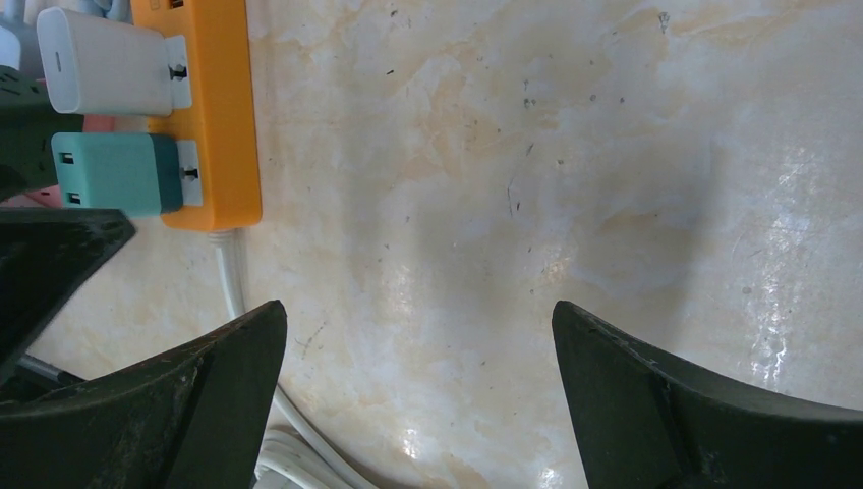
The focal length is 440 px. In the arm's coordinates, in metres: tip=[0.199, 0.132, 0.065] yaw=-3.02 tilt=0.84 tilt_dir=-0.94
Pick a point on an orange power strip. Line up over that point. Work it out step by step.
Orange power strip: at (224, 102)
Where the gripper would land: (480, 276)
Offset right in the picture ≈ -0.131 m
Offset up in the picture ≈ 0.081 m
Picture right, in the arm's axes = (cos(yaw), sin(yaw)) = (cos(-3.02), sin(-3.02)) = (-0.993, -0.121)
Picture up, in the arm's axes = (-sin(yaw), cos(yaw)) = (0.121, -0.993)
Move = offset right * picture right + offset up * picture up = -0.131 * (-0.993, -0.121) + 0.081 * (0.121, -0.993) = (0.140, -0.065) m
New position = tip + move = (0.199, 0.132) + (0.140, -0.065) = (0.339, 0.067) m
Length of the move = sqrt(0.140^2 + (-0.065)^2) = 0.154 m
Lined up before moving (within 0.02 m)? 0.154 >= 0.02, so no
